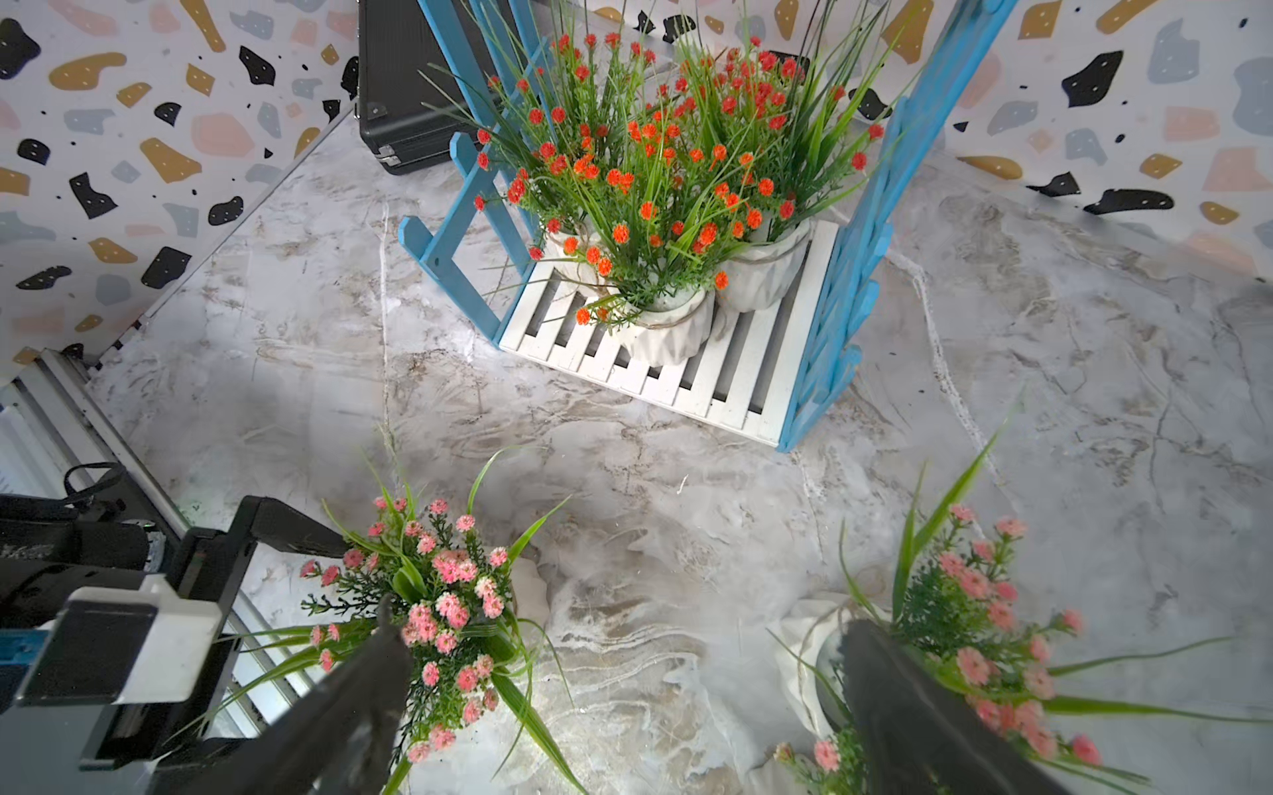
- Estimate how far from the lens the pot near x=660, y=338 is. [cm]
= 35.4
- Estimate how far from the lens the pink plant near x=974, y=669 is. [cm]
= 15.9
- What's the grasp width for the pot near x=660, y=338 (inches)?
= 3.1
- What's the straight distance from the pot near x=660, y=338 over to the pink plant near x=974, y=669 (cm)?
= 25.6
